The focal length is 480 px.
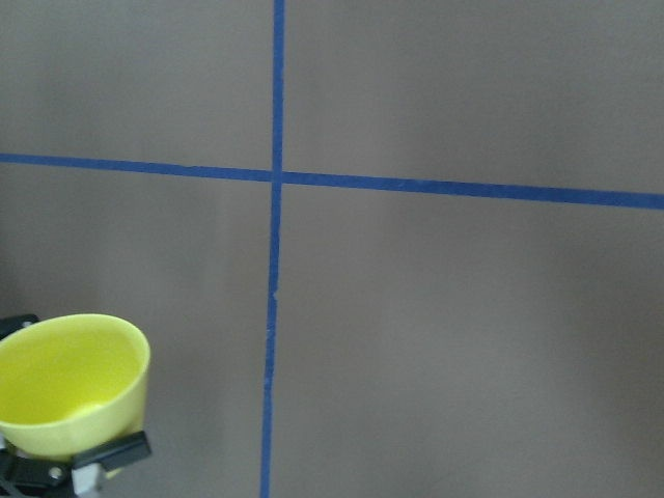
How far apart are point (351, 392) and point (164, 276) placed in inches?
8.45

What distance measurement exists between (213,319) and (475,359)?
240 mm

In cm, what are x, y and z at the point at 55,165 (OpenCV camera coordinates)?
(-29.7, -8.8, 51.3)

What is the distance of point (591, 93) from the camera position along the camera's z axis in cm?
31.3

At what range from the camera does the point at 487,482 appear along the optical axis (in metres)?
0.371

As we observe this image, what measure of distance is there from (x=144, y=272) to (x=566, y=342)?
0.384 m

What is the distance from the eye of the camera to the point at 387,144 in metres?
0.370

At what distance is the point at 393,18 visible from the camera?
1.170 ft

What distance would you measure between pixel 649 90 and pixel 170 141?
38.2 cm

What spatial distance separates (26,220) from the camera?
54.0 centimetres

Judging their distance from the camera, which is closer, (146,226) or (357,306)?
(357,306)

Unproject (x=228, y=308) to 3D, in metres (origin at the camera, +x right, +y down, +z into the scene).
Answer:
(-0.096, 0.057, 0.446)

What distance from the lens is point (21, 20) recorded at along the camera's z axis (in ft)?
1.663

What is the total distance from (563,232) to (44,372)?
355mm

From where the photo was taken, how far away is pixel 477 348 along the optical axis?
0.361 meters

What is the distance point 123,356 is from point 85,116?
0.291 metres

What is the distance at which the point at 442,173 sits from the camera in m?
0.356

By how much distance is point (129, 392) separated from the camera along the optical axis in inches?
11.11

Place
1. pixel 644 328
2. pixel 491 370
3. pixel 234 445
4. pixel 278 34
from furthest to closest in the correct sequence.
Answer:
1. pixel 234 445
2. pixel 278 34
3. pixel 491 370
4. pixel 644 328

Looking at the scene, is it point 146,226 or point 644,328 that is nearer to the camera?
point 644,328

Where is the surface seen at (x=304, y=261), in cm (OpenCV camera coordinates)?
(-2.4, 1.3, 41.0)

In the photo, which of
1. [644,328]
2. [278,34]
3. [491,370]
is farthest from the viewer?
[278,34]

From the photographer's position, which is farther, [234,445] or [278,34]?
[234,445]
